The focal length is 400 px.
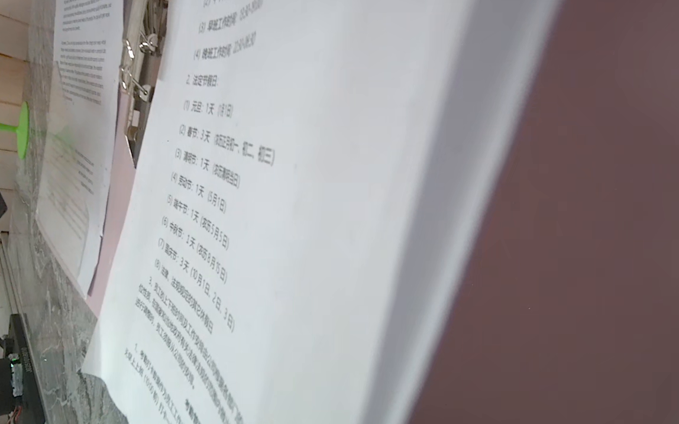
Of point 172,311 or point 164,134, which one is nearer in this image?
point 172,311

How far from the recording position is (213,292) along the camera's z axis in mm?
128

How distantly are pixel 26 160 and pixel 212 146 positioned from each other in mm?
479

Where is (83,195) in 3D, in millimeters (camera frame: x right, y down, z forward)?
(-200, -13, 277)

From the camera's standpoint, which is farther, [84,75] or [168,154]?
[84,75]

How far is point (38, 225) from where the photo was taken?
1.192ft

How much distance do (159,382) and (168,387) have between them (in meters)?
0.01

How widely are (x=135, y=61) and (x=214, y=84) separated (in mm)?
83

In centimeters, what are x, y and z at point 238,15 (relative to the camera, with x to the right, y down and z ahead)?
(-3.4, -5.9, 12.9)

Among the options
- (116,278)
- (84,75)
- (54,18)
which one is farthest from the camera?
(54,18)

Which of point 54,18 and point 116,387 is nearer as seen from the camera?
point 116,387

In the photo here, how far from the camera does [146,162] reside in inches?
7.35

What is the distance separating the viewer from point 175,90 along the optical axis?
0.548 ft

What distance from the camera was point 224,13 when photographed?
13.7 cm

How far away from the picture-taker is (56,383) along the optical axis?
1.020 ft

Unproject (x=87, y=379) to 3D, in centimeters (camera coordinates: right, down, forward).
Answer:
(-18.9, 11.9, 25.8)

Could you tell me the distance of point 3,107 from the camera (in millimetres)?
536

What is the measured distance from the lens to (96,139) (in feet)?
0.86

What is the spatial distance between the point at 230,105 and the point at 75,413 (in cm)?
29.3

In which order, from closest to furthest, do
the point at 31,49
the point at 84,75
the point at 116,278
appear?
the point at 116,278
the point at 84,75
the point at 31,49

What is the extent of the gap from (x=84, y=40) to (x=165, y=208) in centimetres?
22.1

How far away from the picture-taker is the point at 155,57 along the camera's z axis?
182 millimetres
